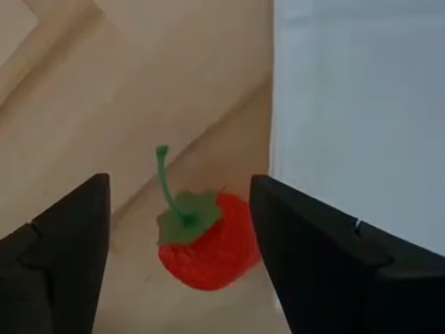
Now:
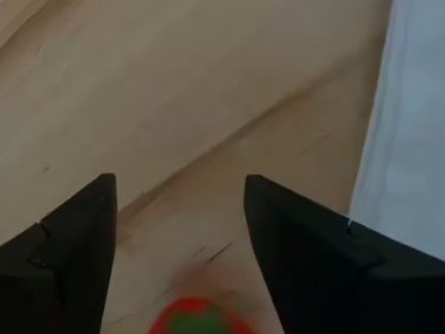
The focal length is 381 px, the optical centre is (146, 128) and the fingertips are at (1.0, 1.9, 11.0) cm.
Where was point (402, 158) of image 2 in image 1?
[297, 170]
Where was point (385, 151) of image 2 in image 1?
[283, 164]
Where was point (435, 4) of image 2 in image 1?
[298, 54]
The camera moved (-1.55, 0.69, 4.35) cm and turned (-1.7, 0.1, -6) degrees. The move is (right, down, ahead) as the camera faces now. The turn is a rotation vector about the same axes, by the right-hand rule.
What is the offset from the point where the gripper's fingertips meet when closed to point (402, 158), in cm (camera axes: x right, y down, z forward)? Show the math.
In image 1: (297, 170)
Lens distortion: small
Corrected for the turn = (297, 170) rotated by (1.7, -0.1, 6) degrees = (291, 174)
Shift in x = 291 − 402 = -111 px
Pixels from centre = 291 − 146 = 145 px
Depth = (focal length × move right − pixels from centre × move ahead) / shift = (381 × (-1.55) − 145 × 4.35) / (-111) = (-590.55 − 630.75) / (-111) = -1221.3 / (-111) = 11.0 cm
Right of the camera = (x − centre x) × depth / focal length = (402 − 146) × 11.0 / 381 = 7.4 cm
Down from the camera = (y − centre y) × depth / focal length = (158 − 128) × 11.0 / 381 = 0.9 cm
Offset = (right, down, depth) − fingertips = (7.4, 0.9, 11.0) − (1.0, 1.9, 11.0) = (6.4, -1.0, 0.0) cm
Between the fingers? no
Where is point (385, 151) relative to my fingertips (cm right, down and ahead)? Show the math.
In image 1: (283, 164)
Lens distortion: small
Corrected for the turn = (283, 164) rotated by (1.7, -0.1, 6) degrees = (278, 167)
Shift in x = 278 − 385 = -107 px
Pixels from centre = 278 − 146 = 132 px
Depth = (focal length × move right − pixels from centre × move ahead) / shift = (381 × (-1.55) − 132 × 4.35) / (-107) = (-590.55 − 574.2) / (-107) = -1164.75 / (-107) = 10.9 cm
Right of the camera = (x − centre x) × depth / focal length = (385 − 146) × 10.9 / 381 = 6.8 cm
Down from the camera = (y − centre y) × depth / focal length = (151 − 128) × 10.9 / 381 = 0.7 cm
Offset = (right, down, depth) − fingertips = (6.8, 0.7, 10.9) − (1.0, 1.9, 11.0) = (5.8, -1.2, -0.1) cm
Between the fingers? no
